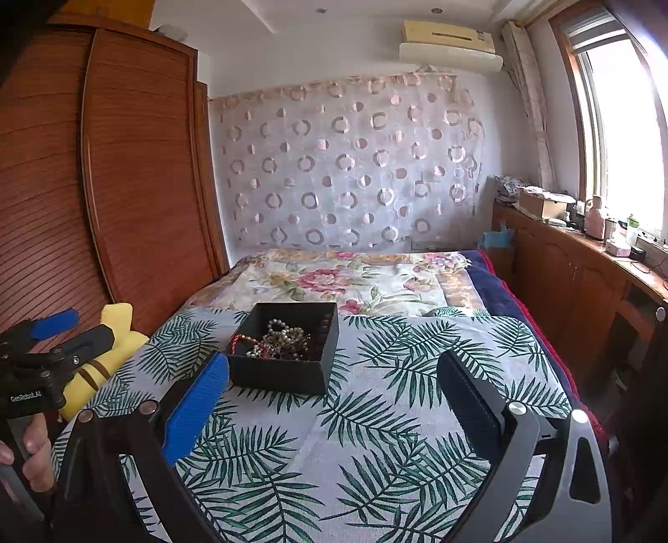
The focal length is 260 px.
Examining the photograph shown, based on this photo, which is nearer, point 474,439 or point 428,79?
point 474,439

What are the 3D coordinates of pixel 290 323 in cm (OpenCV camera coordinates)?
(-6.6, 6.5, 39.2)

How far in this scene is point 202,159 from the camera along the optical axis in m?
1.217

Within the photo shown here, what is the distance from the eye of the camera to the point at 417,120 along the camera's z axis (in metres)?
1.684

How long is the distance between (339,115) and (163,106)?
1385 millimetres

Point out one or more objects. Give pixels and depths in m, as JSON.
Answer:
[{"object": "black jewelry box", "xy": [285, 349], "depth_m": 0.349}]

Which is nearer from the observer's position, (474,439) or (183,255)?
(474,439)

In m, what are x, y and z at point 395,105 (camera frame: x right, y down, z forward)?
(0.504, -1.409, 1.663)

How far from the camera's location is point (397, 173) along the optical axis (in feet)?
6.282

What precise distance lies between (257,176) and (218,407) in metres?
2.177

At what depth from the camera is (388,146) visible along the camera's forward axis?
182.7 centimetres

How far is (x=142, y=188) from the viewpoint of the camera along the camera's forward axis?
82.7 centimetres

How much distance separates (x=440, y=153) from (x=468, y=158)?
9.95 inches

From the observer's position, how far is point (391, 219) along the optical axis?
2.082 metres

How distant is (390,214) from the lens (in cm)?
206.9

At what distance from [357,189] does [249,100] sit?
4.237 feet

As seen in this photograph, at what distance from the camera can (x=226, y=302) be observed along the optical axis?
3.365ft

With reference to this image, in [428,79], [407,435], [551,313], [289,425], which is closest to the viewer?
[407,435]
